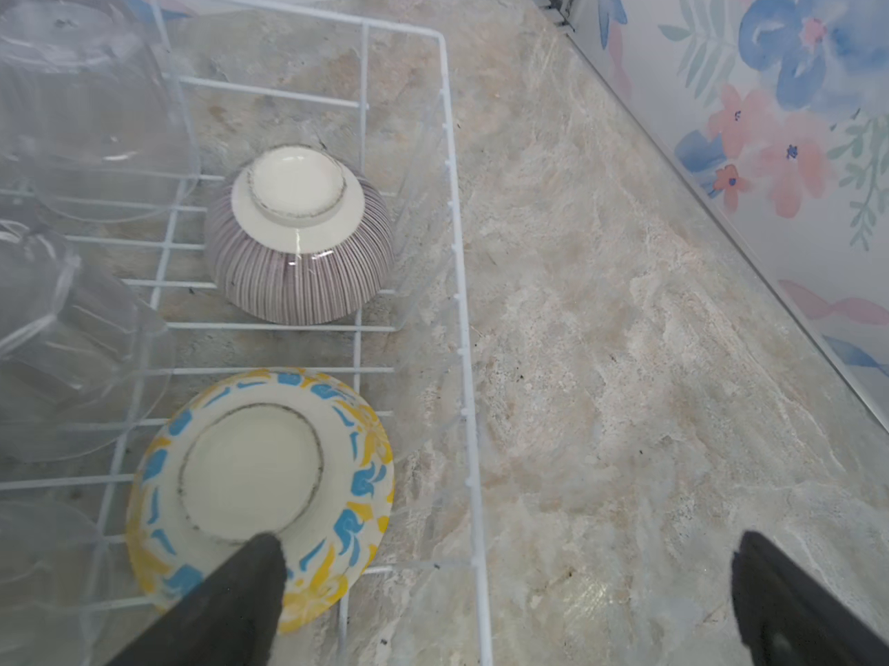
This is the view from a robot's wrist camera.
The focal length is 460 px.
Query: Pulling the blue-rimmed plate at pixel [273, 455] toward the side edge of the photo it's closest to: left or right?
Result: left
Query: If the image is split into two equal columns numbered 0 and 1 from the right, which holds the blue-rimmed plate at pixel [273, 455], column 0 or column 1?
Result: column 1
